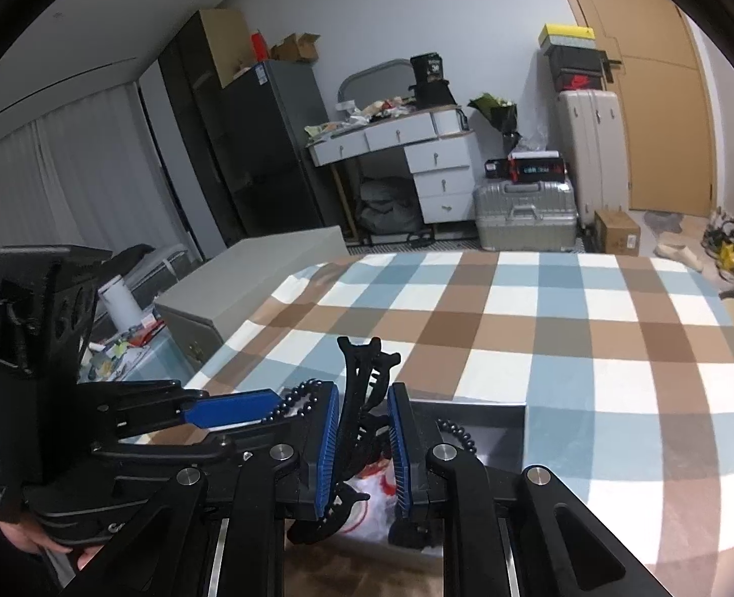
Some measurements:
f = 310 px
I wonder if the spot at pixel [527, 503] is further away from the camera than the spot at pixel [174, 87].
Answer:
No
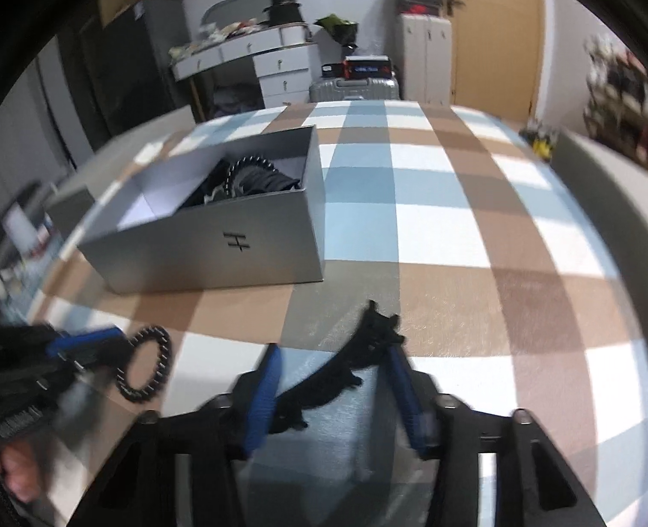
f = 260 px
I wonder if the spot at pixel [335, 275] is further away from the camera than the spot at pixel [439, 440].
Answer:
Yes
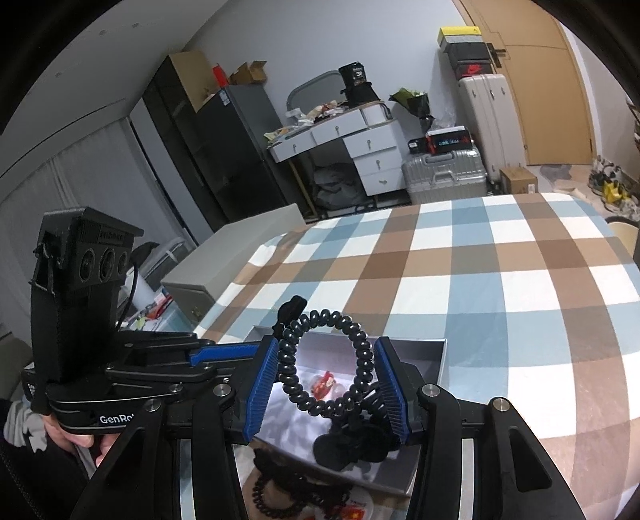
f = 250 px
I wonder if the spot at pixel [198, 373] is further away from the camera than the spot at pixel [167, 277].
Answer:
No
